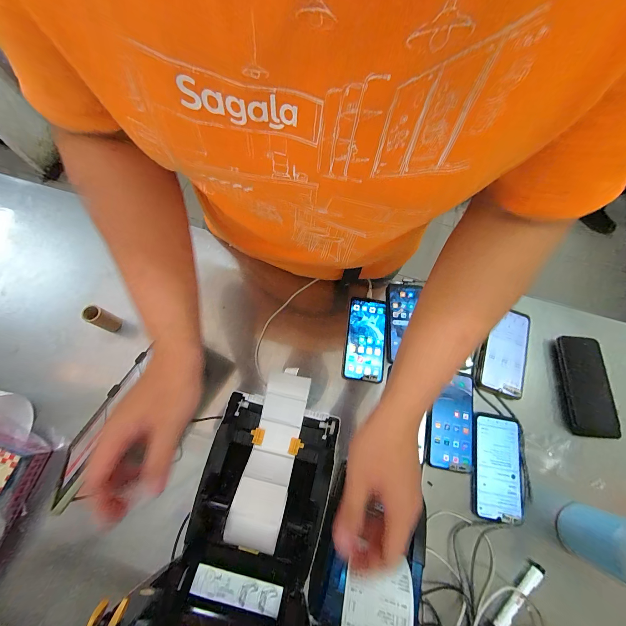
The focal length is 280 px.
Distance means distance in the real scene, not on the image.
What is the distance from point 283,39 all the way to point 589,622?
76.7 centimetres

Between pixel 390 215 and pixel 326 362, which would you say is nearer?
pixel 390 215

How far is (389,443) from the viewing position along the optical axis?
27.8cm

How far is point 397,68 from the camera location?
153mm

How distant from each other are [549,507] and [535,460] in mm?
70

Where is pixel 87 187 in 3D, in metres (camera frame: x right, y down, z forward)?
(-0.230, -0.128, 0.289)

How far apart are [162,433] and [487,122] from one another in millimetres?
355

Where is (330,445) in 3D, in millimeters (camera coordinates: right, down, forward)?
(26, 195, 417)

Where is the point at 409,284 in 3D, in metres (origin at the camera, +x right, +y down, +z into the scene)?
(0.199, -0.060, 0.585)

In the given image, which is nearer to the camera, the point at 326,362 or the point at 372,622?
the point at 372,622

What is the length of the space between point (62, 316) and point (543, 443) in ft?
2.946

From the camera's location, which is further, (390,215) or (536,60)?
(390,215)

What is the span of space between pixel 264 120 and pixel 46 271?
0.663 metres

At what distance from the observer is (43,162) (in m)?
1.471

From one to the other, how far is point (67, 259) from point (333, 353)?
0.649 metres

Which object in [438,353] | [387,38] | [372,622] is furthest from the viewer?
[372,622]

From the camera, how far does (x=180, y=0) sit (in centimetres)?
14.4

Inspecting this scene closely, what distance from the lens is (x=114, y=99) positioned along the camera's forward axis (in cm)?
20.1

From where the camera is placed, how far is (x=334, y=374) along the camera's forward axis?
741 mm

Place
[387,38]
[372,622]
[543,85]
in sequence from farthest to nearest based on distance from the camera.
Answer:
1. [372,622]
2. [543,85]
3. [387,38]

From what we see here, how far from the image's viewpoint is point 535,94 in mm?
169

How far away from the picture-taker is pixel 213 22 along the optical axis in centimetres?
14.7

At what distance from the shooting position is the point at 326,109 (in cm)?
17.8
